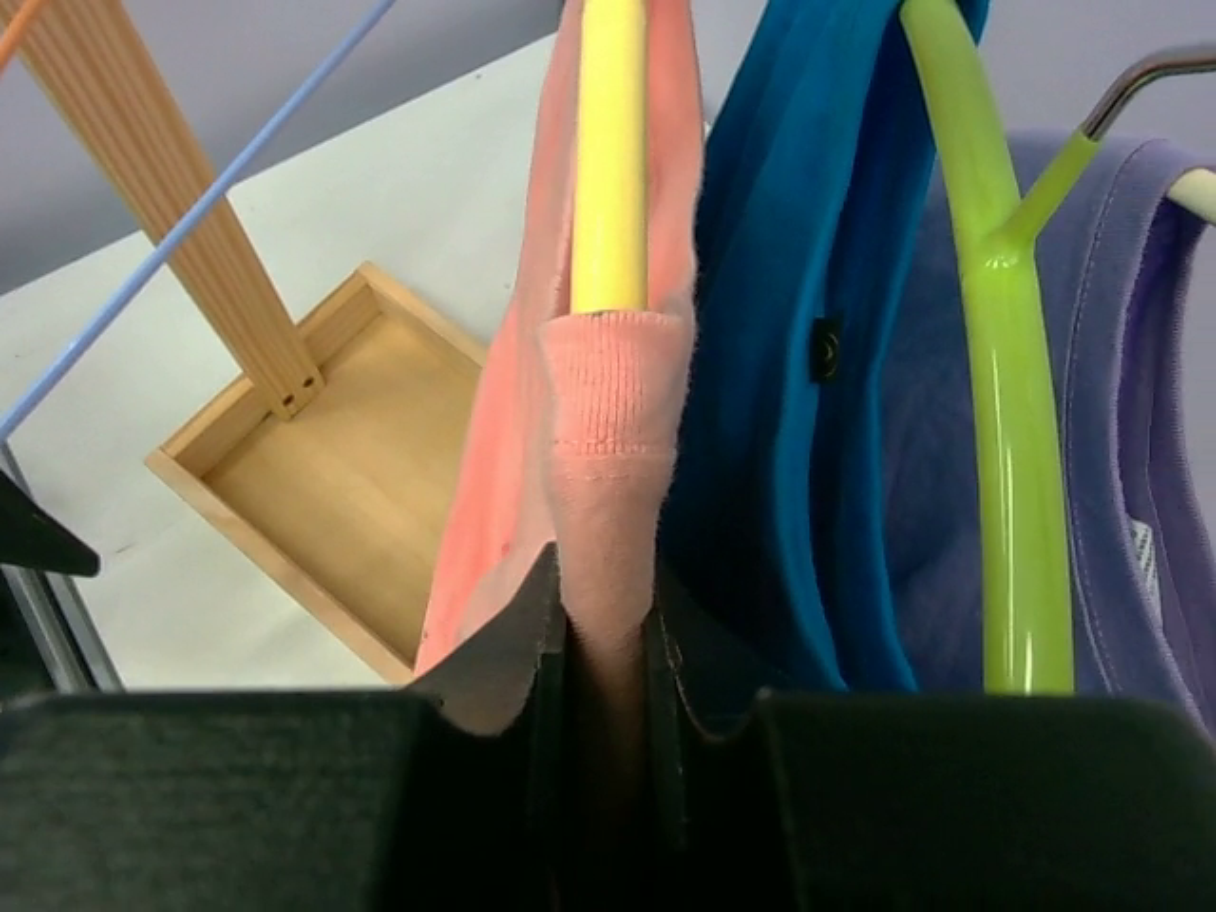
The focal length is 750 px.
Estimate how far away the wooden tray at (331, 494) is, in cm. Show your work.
Real size ≈ 23.6 cm
Edges: (271, 577), (478, 344)
Size in pixels = √((478 - 271)² + (577 - 344)²) = 312 px
Distance from the camera = focal length · real size / size in pixels = 750 · 23.6 / 312 = 56.7 cm
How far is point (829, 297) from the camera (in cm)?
18.3
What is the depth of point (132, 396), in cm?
63.1
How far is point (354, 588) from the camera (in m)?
0.58
